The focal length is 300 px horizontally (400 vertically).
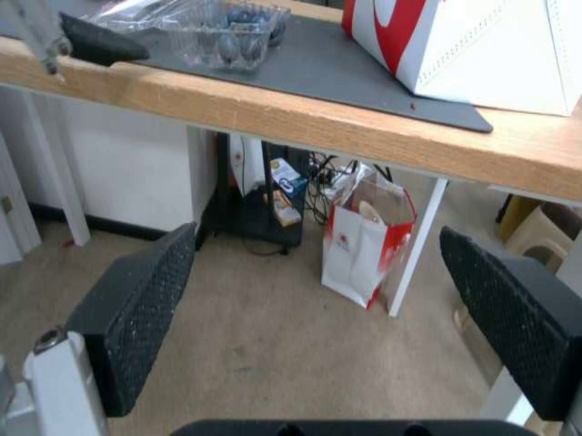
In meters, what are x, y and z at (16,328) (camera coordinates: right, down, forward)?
(-0.890, 0.256, 0.947)

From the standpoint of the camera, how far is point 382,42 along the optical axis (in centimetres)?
35.4

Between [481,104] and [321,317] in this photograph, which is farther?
[321,317]

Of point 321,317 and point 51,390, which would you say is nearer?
point 51,390

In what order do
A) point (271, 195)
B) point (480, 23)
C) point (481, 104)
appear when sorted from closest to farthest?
point (480, 23) → point (481, 104) → point (271, 195)

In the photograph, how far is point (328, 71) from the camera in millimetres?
330

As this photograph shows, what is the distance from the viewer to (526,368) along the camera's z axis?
79 mm

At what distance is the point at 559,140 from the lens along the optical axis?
27.9cm

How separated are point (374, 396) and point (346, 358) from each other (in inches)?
4.97

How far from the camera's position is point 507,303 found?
8.5cm

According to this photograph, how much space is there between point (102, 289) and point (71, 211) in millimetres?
1314

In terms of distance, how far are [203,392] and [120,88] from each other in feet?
2.684

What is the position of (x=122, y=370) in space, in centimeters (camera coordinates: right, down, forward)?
(-3.8, 2.5, 6.6)

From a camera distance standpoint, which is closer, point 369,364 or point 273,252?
point 369,364

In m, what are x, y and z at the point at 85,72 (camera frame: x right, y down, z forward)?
(-0.178, -0.097, 0.251)

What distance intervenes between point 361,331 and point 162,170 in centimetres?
86.9

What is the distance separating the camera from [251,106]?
24.8 centimetres

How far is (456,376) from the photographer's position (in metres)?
1.037

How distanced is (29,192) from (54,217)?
11.2 centimetres

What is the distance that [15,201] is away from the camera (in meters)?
1.061

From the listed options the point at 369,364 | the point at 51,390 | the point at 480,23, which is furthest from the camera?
the point at 369,364

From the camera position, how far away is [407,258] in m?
1.030

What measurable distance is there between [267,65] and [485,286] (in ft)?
0.915
